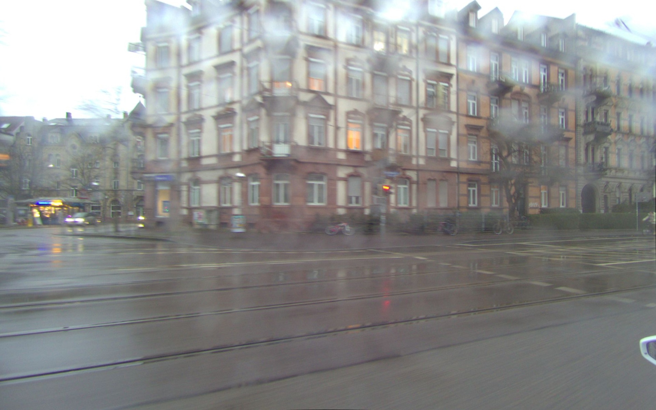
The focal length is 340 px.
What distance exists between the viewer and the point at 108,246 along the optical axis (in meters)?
24.0

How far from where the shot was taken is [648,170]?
3746cm

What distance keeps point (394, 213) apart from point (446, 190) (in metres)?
8.16

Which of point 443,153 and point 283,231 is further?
point 443,153

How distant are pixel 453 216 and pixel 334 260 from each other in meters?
13.6

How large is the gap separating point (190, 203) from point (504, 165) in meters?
24.0

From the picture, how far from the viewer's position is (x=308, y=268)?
29.9 feet

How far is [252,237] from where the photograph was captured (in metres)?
18.9

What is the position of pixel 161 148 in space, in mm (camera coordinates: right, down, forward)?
(-15821, -5335, 31470)

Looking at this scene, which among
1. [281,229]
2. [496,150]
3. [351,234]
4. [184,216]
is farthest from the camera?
[184,216]

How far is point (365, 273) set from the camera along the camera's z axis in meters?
23.7

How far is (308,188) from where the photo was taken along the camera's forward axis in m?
22.7

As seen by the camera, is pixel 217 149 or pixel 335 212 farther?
pixel 217 149

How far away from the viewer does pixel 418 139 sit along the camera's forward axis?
83.9 ft

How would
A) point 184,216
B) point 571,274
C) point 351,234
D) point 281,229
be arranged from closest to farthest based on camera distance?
1. point 571,274
2. point 351,234
3. point 281,229
4. point 184,216

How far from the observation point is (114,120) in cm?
2468

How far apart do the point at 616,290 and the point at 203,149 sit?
2522cm

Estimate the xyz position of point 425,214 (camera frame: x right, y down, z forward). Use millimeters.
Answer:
(6020, 409, 21327)

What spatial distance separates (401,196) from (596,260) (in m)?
15.6

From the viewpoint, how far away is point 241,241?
55.8 ft

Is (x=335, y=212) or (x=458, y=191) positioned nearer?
(x=335, y=212)

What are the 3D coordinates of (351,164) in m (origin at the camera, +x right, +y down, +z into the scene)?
(1.42, -2.88, 23.40)

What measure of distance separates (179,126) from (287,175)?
445 inches
